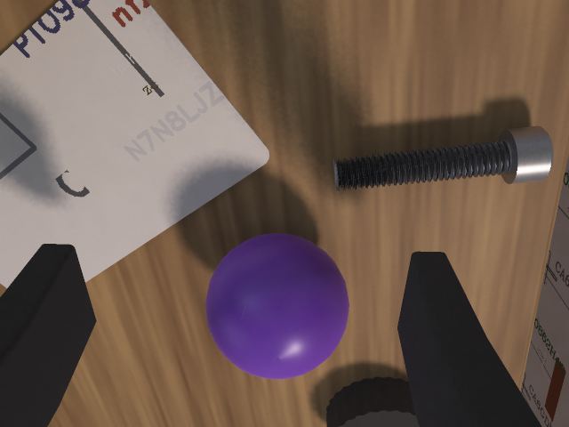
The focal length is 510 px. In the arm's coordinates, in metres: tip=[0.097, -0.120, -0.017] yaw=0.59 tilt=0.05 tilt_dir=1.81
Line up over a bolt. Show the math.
Bolt: pixel (502, 157)
Going straight down, the gripper lands at: (245, 279)
Offset right in the image ≈ 0.056 m
Offset up in the image ≈ 0.023 m
Image right, in the arm's axes = (cos(yaw), sin(yaw)) = (cos(0.59), sin(0.59)) = (0.831, 0.556)
Image up, in the arm's axes = (-sin(yaw), cos(yaw)) = (-0.556, 0.831)
Move = offset right * image right + offset up * image up = 0.056 * (0.831, 0.556) + 0.023 * (-0.556, 0.831) = (0.034, 0.050) m
Target = tip + move = (0.097, -0.120) + (0.034, 0.050) = (0.131, -0.070) m
Length of the move = sqrt(0.034^2 + 0.050^2) = 0.060 m
Lined up already (within 0.02 m)? 0.060 >= 0.02, so no
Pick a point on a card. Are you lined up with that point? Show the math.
Card: pixel (109, 134)
Going straight down, the gripper lands at: (245, 279)
Offset right in the image ≈ -0.033 m
Offset up in the image ≈ 0.023 m
Image right, in the arm's axes = (cos(yaw), sin(yaw)) = (cos(0.59), sin(0.59)) = (0.831, 0.556)
Image up, in the arm's axes = (-sin(yaw), cos(yaw)) = (-0.556, 0.831)
Move = offset right * image right + offset up * image up = -0.033 * (0.831, 0.556) + 0.023 * (-0.556, 0.831) = (-0.040, 0.001) m
Target = tip + move = (0.097, -0.120) + (-0.040, 0.001) = (0.057, -0.119) m
Length of the move = sqrt((-0.040)^2 + 0.001^2) = 0.040 m
Lined up (within 0.02 m)? 0.040 >= 0.02, so no
